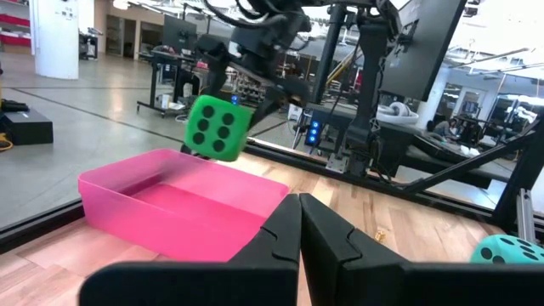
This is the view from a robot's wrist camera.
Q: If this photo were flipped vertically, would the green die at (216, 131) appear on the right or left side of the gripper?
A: Left
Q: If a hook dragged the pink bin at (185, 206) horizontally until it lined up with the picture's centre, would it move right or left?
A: Right
